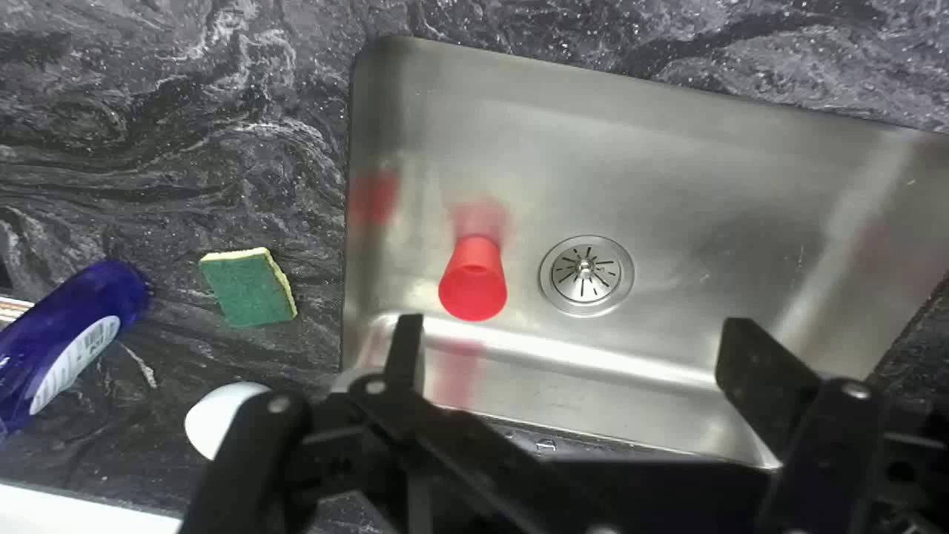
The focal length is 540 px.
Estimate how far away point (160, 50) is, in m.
0.433
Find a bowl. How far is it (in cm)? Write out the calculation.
Position in the image: (213, 420)
Endpoints: (193, 445), (243, 382)
Span in pixels = sqrt((243 - 193)**2 + (445 - 382)**2) = 80 px
Physical span ~ 9.5 cm
Depth = focal length * physical span / span in pixels = 540 * 9.5 / 80 = 64.1 cm
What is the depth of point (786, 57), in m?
0.387
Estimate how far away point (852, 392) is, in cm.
11.4
